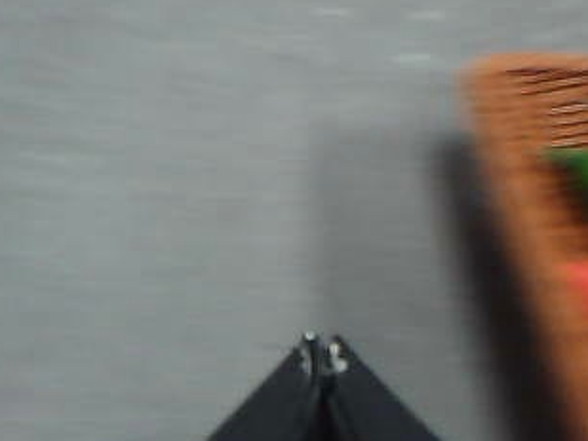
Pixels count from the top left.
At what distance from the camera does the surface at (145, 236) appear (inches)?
14.1 in
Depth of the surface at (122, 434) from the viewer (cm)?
27.5 cm
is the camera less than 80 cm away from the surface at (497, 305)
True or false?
true
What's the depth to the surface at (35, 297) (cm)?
32.5 cm
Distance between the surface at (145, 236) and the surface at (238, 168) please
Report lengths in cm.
6.8 cm
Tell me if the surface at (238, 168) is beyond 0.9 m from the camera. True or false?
false
